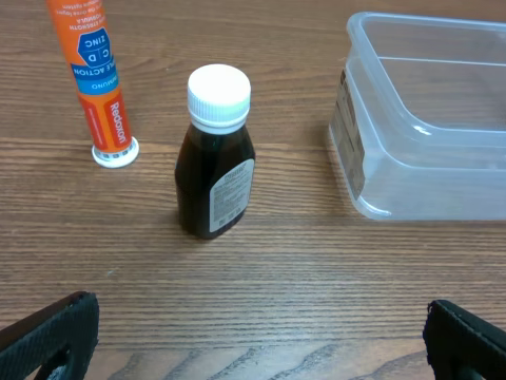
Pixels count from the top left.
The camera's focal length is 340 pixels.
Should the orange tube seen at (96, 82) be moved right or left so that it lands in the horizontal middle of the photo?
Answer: right
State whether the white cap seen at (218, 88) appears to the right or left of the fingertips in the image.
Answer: left
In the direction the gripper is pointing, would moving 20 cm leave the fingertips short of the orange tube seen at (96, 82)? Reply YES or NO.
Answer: NO.
